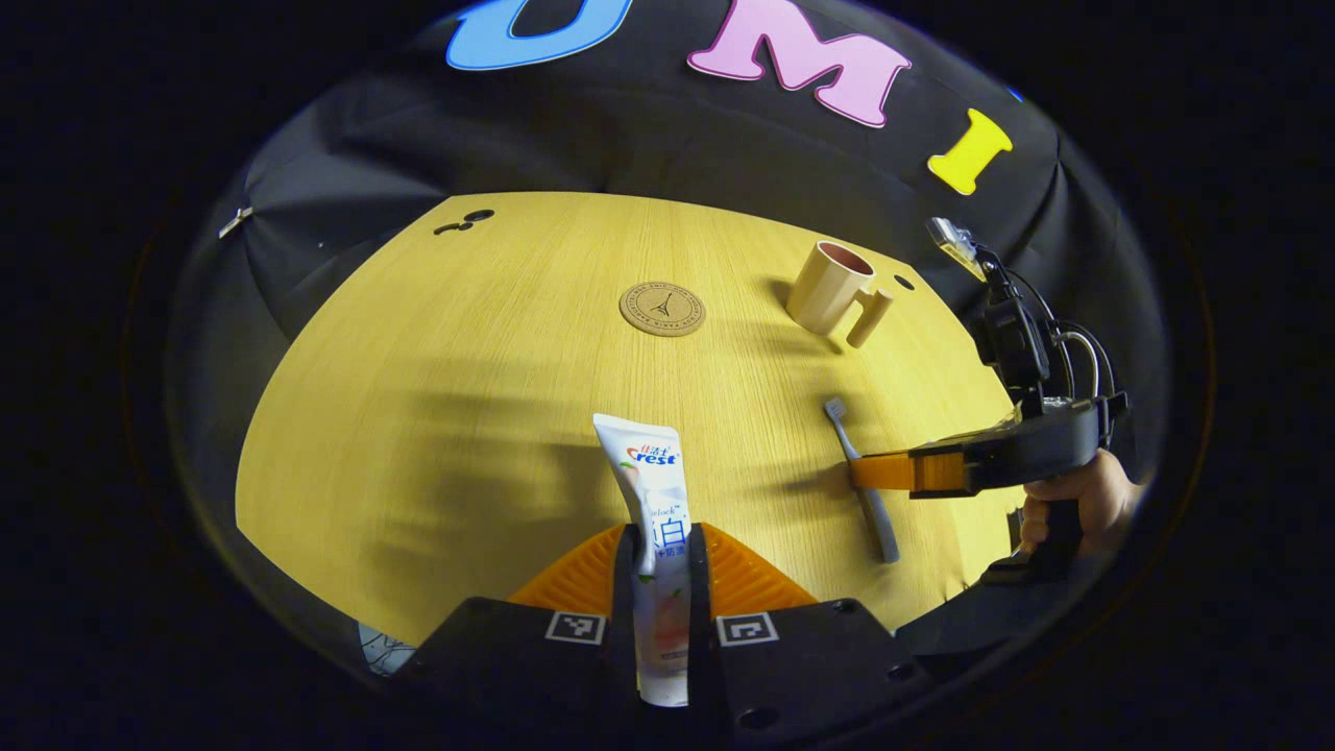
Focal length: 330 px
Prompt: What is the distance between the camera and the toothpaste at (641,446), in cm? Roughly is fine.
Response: 14 cm.

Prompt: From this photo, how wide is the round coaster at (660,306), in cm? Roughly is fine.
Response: 9 cm.

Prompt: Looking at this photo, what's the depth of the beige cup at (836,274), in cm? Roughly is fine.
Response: 29 cm.

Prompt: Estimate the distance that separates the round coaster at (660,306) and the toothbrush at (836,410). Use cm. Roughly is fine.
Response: 21 cm.

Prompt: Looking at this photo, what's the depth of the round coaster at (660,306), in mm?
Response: 341 mm.

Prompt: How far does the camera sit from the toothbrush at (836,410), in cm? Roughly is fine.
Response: 29 cm.

